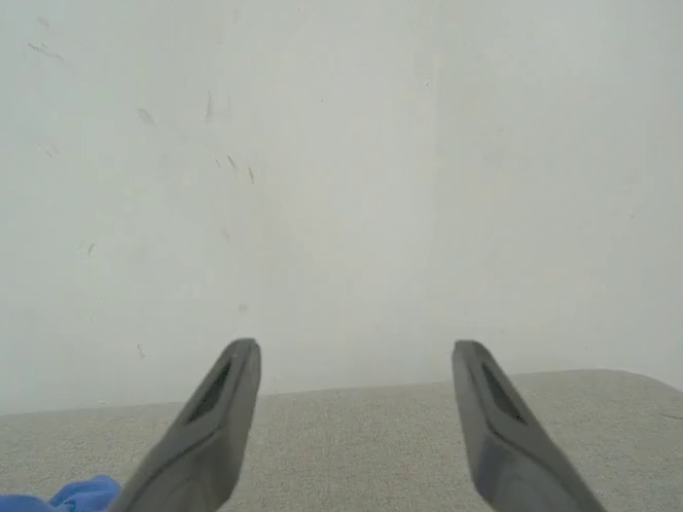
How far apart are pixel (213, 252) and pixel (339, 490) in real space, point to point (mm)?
roughly 312 mm
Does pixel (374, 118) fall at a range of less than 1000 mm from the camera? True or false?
true
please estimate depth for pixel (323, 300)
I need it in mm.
Pixel (323, 300) sits about 582 mm away.
